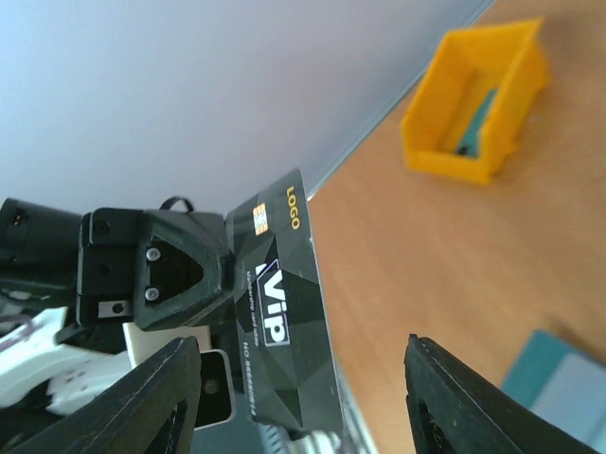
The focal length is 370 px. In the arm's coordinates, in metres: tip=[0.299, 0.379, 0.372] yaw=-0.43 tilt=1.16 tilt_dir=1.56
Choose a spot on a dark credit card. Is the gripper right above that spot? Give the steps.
Dark credit card: pixel (291, 388)
Spot straight below the gripper: (580, 419)
Gap right in the image ≈ -0.028 m
Gap up in the image ≈ -0.003 m
Image right, in the arm's axes = (cos(yaw), sin(yaw)) = (cos(-0.43), sin(-0.43)) = (0.909, -0.417)
Image up, in the arm's axes = (-sin(yaw), cos(yaw)) = (0.417, 0.909)
Move = gap right · image right + gap up · image up = -0.028 · (0.909, -0.417) + (-0.003) · (0.417, 0.909) = (-0.027, 0.009) m
Target = tip + move = (0.299, 0.379) + (-0.027, 0.009) = (0.272, 0.388) m
Length of the move = √((-0.027)² + 0.009²) = 0.028 m
Lined up (within 0.02 m)? 0.028 ≥ 0.02, so no
